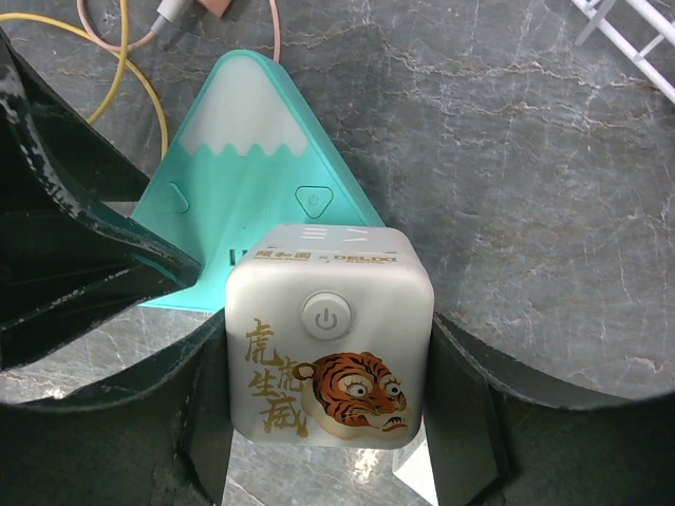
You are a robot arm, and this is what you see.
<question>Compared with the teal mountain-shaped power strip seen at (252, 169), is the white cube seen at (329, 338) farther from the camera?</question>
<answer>Nope.</answer>
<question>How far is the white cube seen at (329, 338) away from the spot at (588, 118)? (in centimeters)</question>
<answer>Around 16.9cm.</answer>
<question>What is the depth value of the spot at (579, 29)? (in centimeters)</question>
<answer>Around 19.2cm.</answer>
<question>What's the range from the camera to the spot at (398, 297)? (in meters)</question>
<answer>Around 0.108m.</answer>
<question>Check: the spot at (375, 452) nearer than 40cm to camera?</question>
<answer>Yep.</answer>
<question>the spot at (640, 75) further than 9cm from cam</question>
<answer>Yep.</answer>
